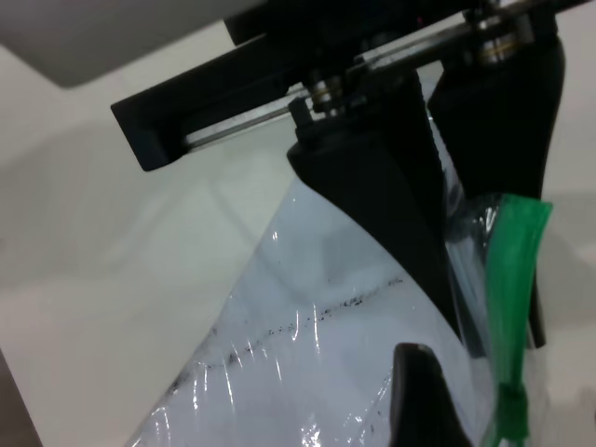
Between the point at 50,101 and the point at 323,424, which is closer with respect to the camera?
the point at 323,424

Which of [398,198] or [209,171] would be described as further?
[209,171]

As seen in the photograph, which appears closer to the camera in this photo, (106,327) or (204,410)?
(204,410)

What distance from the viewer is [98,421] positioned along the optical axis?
1.105 feet

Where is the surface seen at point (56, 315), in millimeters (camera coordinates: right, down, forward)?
(-155, 57, 374)

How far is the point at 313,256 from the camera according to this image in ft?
1.051

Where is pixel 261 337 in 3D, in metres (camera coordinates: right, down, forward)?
(-0.018, 0.061, 0.317)

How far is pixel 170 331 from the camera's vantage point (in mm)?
339

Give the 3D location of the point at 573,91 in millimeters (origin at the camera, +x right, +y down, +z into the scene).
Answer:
(147, -71, 299)

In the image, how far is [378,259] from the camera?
1.005 feet

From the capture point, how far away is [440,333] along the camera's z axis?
0.929 feet

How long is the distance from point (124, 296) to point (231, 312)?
0.077 metres

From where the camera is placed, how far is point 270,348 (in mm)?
313

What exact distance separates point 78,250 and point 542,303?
0.940ft

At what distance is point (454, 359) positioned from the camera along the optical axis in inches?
10.91

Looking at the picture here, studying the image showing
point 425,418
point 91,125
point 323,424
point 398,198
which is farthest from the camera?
point 91,125

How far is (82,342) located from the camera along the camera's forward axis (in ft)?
1.178

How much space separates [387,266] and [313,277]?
0.042 m

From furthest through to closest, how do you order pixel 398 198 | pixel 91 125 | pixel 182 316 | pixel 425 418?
1. pixel 91 125
2. pixel 182 316
3. pixel 398 198
4. pixel 425 418

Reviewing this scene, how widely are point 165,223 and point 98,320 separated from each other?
7.4cm

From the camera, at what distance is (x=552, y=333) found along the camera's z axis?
0.266 m

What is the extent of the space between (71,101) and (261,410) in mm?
277

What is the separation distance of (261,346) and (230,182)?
0.350 feet
